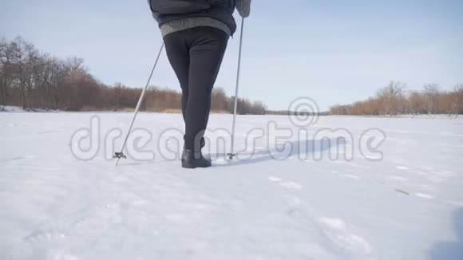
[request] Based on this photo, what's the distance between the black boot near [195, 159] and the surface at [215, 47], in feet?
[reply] 2.1 feet.
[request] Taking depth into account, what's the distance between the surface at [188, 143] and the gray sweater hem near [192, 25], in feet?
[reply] 2.1 feet.
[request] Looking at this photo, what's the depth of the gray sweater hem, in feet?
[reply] 4.9 feet.
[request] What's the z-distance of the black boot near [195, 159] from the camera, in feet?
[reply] 4.9 feet.
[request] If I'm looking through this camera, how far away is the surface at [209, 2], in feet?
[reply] 4.8 feet.
